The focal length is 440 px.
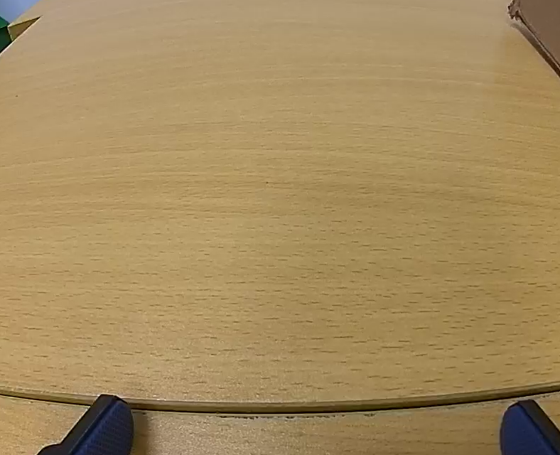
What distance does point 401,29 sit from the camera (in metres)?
0.271

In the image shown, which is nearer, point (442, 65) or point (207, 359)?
point (207, 359)

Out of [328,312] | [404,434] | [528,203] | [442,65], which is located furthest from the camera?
[442,65]

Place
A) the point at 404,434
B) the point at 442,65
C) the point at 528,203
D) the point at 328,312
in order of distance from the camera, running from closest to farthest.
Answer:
the point at 404,434 → the point at 328,312 → the point at 528,203 → the point at 442,65

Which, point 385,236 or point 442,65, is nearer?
point 385,236

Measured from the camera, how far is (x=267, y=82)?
22.4 centimetres

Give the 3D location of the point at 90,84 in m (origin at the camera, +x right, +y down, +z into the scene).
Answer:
(-0.119, -0.091, 0.245)

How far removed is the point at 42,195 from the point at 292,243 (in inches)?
4.70

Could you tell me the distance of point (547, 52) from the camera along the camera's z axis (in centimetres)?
23.9

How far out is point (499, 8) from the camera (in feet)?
1.033

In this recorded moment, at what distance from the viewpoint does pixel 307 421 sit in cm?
10.8

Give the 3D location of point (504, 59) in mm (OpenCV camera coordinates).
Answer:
(144, -114, 244)

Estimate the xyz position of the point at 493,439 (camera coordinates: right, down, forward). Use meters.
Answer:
(0.058, 0.057, 0.098)

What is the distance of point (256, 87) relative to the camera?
22.2 cm

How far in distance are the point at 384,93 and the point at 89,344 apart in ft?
0.582

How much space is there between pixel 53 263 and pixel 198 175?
6.8cm

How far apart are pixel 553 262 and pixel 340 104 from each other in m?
0.123

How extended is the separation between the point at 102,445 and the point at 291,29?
265 mm

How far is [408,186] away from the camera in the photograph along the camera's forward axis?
0.165m

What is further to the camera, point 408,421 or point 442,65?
point 442,65

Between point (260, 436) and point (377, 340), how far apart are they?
0.044 m

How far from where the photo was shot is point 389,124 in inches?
7.59

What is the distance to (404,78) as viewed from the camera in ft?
0.732
